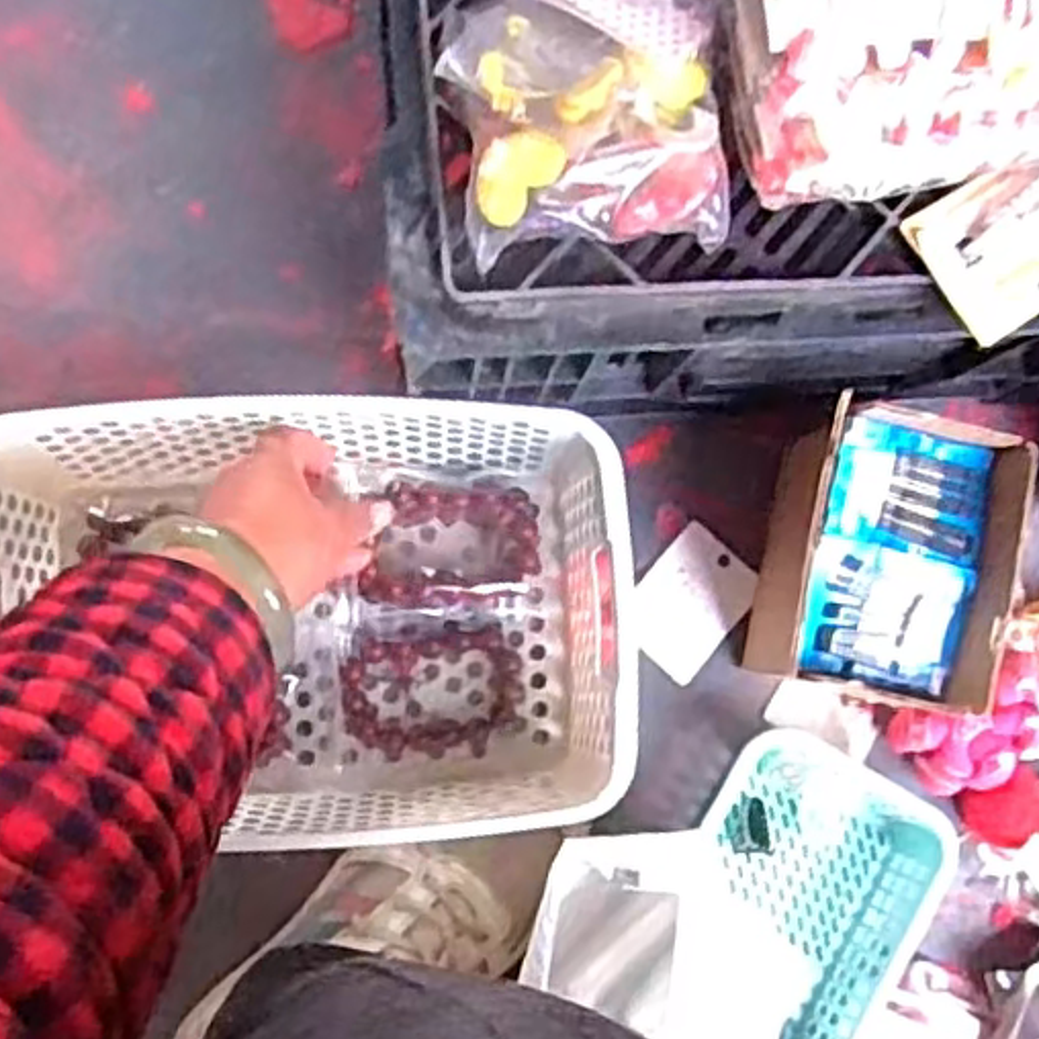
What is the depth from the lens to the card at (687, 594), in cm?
63.7
